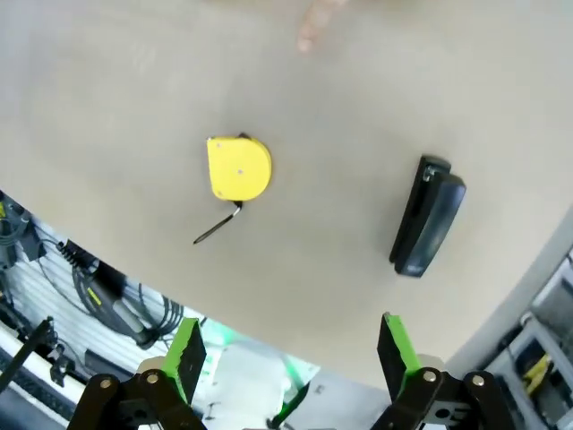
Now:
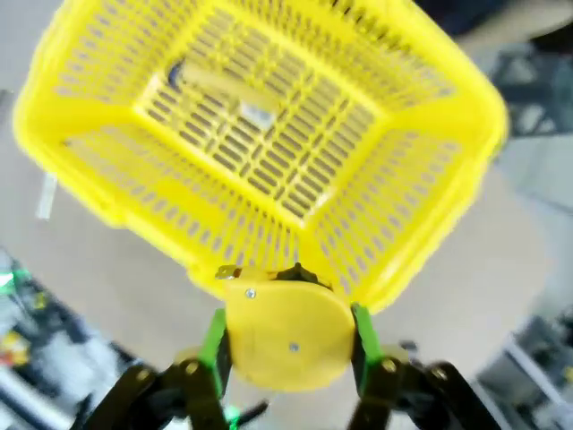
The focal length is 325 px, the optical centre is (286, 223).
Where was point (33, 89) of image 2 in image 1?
out of view
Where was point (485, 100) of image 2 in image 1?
out of view
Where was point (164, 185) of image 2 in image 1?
out of view
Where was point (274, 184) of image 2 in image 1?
out of view
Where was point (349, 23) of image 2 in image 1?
out of view
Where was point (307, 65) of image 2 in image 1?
out of view
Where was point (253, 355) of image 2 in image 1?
moved
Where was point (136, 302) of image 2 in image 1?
[44, 146]
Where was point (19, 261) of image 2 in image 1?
out of view
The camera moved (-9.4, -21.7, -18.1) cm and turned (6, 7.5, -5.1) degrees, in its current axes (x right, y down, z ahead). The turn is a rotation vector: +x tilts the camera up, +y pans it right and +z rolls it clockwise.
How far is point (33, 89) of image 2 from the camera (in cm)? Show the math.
Same point in image 1: out of view, so can't triangulate
Estimated depth ≈ 19.2 cm
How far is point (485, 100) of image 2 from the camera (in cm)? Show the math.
Same point in image 1: out of view, so can't triangulate
Estimated depth ≈ 20.9 cm
